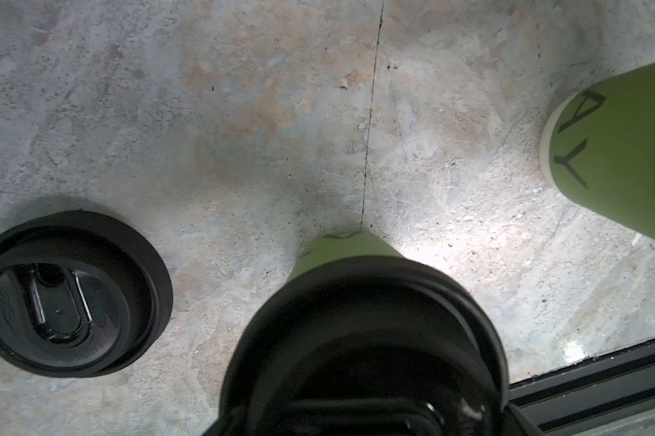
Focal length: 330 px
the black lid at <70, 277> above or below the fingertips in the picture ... above
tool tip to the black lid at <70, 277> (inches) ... 6.5
